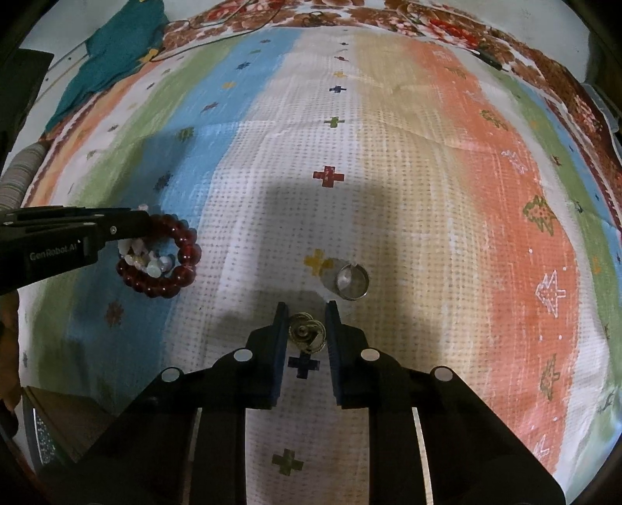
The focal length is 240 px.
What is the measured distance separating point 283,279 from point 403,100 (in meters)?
0.210

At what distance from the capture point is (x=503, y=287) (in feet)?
0.387

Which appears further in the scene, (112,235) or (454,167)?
(454,167)

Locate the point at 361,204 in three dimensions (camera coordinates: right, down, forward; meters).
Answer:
(0.031, -0.031, 0.142)

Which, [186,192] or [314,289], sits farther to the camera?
[186,192]

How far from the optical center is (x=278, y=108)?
0.625ft

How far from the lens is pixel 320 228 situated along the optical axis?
5.44 inches

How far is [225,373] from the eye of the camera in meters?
0.066

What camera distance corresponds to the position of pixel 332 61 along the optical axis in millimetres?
239

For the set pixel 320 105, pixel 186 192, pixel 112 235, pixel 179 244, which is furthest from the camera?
pixel 320 105

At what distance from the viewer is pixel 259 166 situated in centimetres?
16.0

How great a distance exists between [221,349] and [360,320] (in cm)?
7.5

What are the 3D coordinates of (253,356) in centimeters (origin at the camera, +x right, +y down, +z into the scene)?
(-2.0, 3.5, 7.6)

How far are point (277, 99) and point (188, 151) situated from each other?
3.91 inches

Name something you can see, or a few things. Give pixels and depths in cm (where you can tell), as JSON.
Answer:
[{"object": "gold earrings", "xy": [306, 333], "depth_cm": 11.7}, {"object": "silver ring", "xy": [352, 281]}]

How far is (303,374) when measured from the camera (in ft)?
0.355

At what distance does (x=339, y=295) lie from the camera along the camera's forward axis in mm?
123

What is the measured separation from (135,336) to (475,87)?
0.475 meters
